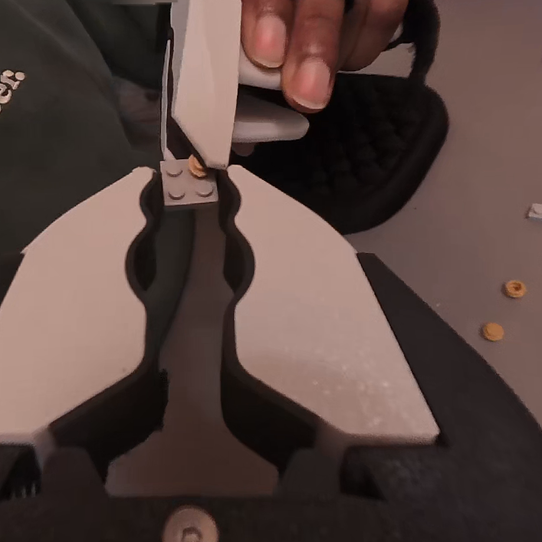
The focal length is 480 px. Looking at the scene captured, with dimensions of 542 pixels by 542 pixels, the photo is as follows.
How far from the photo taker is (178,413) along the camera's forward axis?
0.905 feet

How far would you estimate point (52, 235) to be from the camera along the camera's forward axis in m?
0.093

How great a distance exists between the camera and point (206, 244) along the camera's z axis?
1.100 ft

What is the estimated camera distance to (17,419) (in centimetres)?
6.3

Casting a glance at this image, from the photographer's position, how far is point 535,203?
0.264 m

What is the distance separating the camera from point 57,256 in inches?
3.46

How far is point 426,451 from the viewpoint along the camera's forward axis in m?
0.070

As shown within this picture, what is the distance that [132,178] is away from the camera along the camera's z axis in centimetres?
11.2
